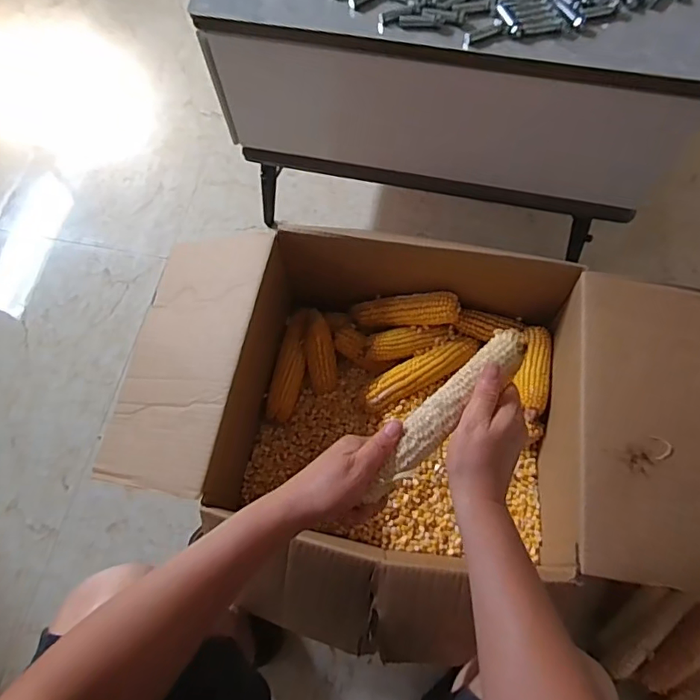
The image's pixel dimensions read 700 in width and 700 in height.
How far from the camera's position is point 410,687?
31.30 inches

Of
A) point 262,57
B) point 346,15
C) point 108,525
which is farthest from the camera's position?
point 108,525

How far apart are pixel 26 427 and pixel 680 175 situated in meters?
1.437

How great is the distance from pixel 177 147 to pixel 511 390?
3.511 ft

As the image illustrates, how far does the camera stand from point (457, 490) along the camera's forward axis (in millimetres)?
423

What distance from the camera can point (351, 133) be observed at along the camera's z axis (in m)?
0.974

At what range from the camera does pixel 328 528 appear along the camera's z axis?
79.3cm

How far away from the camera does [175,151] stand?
1.216 metres

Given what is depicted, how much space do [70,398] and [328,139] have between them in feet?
2.287

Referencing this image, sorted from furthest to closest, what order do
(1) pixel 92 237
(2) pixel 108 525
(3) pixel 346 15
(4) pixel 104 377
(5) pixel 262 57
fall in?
1. (1) pixel 92 237
2. (4) pixel 104 377
3. (2) pixel 108 525
4. (5) pixel 262 57
5. (3) pixel 346 15

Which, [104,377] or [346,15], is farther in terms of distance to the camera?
[104,377]

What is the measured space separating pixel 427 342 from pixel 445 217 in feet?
1.244

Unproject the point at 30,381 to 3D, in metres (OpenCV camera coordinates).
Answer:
(-0.625, 0.062, 1.016)

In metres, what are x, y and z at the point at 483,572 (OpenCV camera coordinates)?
(0.100, 0.168, 0.391)

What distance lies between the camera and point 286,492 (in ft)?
1.364

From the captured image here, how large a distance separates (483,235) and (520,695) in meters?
0.923

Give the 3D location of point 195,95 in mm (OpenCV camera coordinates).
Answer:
(-377, -619, 1264)

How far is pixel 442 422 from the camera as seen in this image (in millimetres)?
443

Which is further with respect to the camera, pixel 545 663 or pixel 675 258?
pixel 675 258

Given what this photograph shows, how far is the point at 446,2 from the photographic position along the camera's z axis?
660 millimetres

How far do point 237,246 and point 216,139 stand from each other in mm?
550

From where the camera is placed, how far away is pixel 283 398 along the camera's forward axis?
2.871 feet
